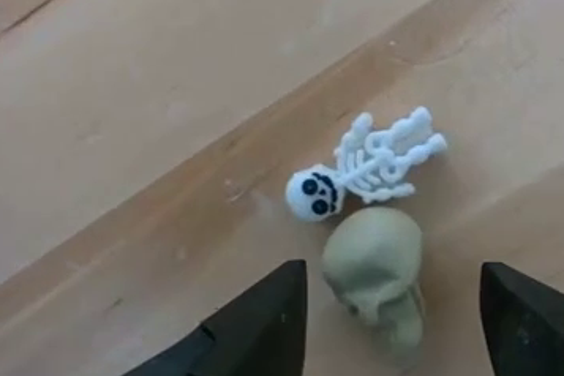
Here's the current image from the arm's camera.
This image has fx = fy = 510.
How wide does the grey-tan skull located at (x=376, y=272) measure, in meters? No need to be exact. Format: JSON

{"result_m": 0.02}

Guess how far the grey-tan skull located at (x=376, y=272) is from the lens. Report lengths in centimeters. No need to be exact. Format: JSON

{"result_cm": 10}

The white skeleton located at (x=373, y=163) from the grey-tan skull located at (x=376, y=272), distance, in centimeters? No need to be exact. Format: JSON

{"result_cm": 2}

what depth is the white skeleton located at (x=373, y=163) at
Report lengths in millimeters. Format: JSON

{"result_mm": 106}

